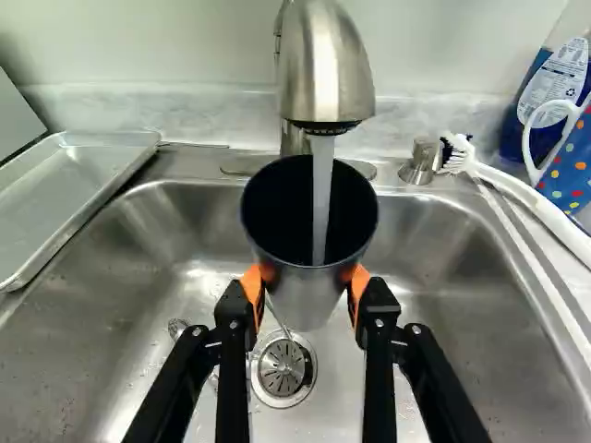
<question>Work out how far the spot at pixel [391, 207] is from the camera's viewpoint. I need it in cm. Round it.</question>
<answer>35 cm.</answer>
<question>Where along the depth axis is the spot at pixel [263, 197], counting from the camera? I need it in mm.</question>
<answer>125 mm.</answer>
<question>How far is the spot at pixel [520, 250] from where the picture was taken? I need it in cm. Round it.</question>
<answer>27 cm.</answer>
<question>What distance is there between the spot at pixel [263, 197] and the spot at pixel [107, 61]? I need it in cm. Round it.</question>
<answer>47 cm.</answer>
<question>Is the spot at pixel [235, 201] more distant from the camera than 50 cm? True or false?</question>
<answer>False.</answer>
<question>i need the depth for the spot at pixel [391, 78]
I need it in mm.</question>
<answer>356 mm.</answer>
